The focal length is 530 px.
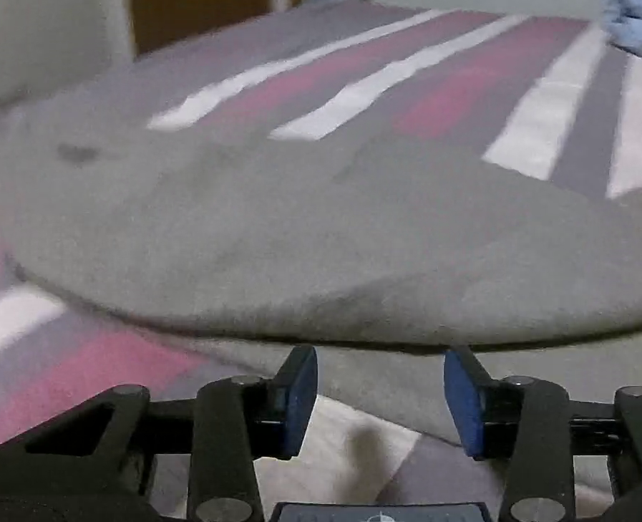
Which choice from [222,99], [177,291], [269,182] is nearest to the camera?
[177,291]

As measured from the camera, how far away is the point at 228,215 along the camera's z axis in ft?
1.072

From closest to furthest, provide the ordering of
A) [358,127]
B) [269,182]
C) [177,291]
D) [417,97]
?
[177,291]
[269,182]
[358,127]
[417,97]

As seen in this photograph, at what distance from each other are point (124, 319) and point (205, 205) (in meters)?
0.107

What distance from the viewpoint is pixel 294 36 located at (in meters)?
0.935

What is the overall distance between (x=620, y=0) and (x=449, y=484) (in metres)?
0.793

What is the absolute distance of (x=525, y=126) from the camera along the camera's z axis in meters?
0.437

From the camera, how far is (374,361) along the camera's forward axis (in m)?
0.219

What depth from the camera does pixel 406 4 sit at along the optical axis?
166.3 cm

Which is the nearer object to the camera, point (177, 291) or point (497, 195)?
point (177, 291)

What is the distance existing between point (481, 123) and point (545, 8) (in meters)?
1.321

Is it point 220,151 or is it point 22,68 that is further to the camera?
point 22,68

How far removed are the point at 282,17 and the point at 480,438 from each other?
4.073 ft

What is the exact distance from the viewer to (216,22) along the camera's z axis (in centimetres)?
199.1

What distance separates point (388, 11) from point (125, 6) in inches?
61.49

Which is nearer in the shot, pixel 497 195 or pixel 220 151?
pixel 497 195

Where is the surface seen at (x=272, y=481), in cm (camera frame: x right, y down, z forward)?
(-1.8, 7.7, 17.6)

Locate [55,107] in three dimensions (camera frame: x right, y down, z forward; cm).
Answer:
(-39.8, -21.7, 69.8)

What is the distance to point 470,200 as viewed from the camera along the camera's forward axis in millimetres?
304

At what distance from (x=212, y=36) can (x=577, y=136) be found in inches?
33.02

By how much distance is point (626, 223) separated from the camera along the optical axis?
0.270 m

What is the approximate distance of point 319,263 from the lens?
272mm

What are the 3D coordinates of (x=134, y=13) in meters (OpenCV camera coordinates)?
(-0.881, -1.103, 2.157)
